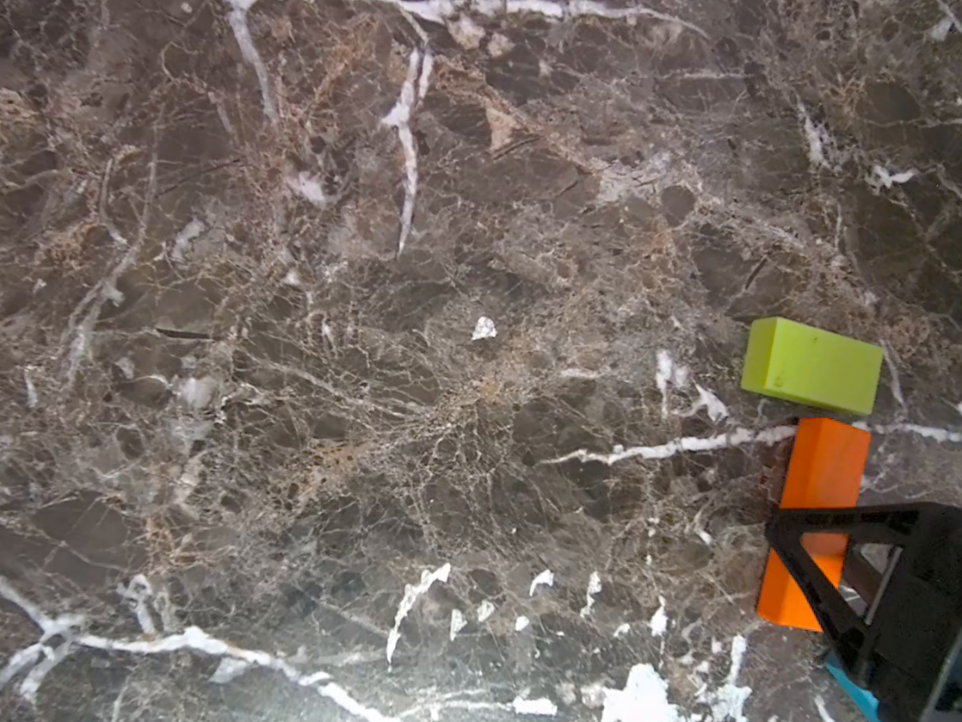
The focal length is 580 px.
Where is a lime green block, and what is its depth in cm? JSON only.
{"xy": [805, 365], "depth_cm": 25.5}
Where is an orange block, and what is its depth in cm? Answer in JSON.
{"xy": [828, 458], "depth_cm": 25.9}
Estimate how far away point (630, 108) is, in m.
0.243
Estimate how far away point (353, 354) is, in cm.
22.0
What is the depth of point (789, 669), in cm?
28.2
